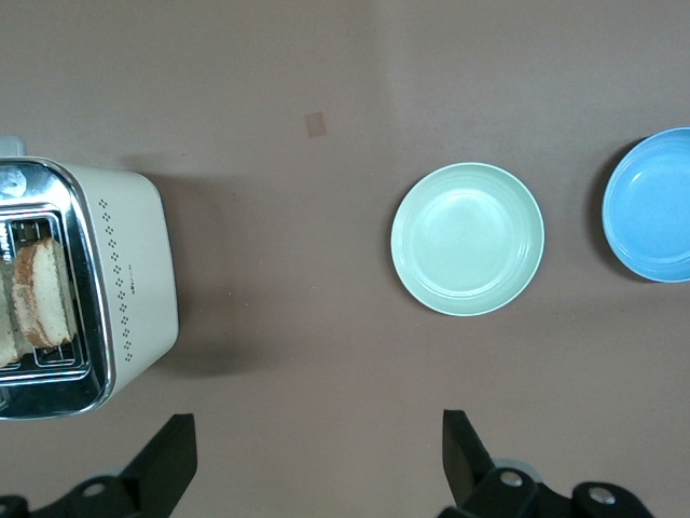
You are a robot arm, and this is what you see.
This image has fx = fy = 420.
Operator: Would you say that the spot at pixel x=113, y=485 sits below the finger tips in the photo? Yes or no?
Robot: Yes.
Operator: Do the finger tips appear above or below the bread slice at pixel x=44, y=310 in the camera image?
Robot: In the camera image, the finger tips are below the bread slice at pixel x=44, y=310.
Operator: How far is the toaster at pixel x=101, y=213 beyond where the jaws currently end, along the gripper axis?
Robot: The forward distance from the fingertips along the gripper's pointing direction to the toaster at pixel x=101, y=213 is 24.7 cm.
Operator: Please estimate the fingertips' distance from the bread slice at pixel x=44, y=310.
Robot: Measured from the fingertips, the bread slice at pixel x=44, y=310 is 33.9 cm away.
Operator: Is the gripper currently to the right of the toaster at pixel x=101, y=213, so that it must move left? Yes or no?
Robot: yes
